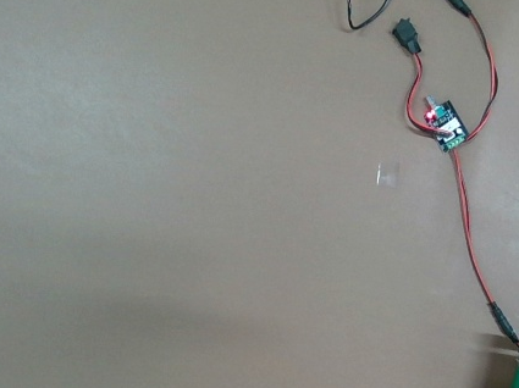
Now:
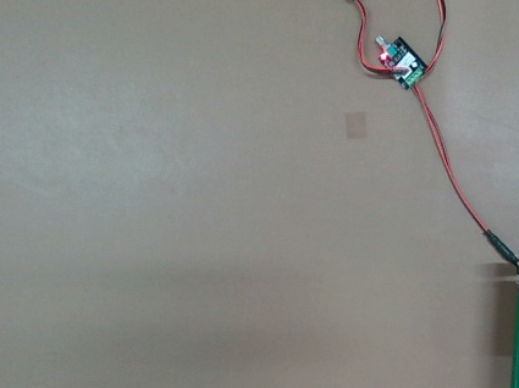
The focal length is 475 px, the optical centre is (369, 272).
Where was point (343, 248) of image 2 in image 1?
[350, 293]
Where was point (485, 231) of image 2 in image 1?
[490, 302]
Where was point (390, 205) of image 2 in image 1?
[405, 259]
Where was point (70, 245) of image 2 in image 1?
[48, 233]
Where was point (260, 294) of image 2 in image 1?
[253, 324]
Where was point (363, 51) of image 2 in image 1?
[411, 106]
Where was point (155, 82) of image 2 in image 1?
[189, 82]
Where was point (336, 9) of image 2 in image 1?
[393, 57]
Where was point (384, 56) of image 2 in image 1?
[430, 115]
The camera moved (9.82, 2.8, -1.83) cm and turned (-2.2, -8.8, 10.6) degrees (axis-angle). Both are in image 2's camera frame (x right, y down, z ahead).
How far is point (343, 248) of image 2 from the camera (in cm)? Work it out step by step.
Same point in image 1: (350, 293)
Lens distortion: small
Corrected for the turn = (350, 293) rotated by (2.2, 8.8, -10.6) degrees = (425, 271)
Shift in x = 425 − 343 = 82 px
Pixels from centre = 425 − 369 = 56 px
Depth = (focal length × move right − pixels from centre × move ahead) ÷ shift = (475 × 9.82 − 56 × (-1.83)) ÷ 82 = (4664.5 − (-102.48)) ÷ 82 = 4766.98 ÷ 82 = 58.1 cm
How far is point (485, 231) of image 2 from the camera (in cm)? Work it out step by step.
Same point in image 1: (490, 302)
Lens distortion: small
Corrected for the turn = (490, 302) rotated by (2.2, 8.8, -10.6) degrees = (573, 254)
Shift in x = 573 − 485 = 88 px
Pixels from centre = 573 − 369 = 204 px
Depth = (focal length × move right − pixels from centre × move ahead) ÷ shift = (475 × 9.82 − 204 × (-1.83)) ÷ 88 = (4664.5 − (-373.32)) ÷ 88 = 5037.82 ÷ 88 = 57.2 cm
